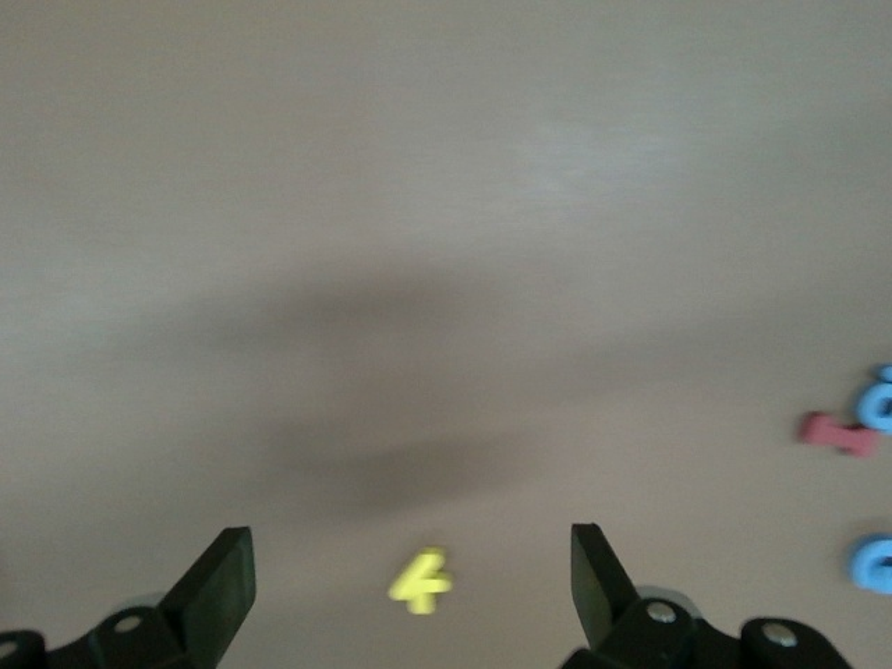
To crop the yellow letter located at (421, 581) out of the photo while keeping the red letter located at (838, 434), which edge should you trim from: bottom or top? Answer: Bottom.
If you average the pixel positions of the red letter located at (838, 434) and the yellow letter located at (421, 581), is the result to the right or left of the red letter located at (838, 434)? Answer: Left.
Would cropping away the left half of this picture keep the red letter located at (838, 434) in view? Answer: Yes.
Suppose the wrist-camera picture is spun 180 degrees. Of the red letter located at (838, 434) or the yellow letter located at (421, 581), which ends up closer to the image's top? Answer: The yellow letter.
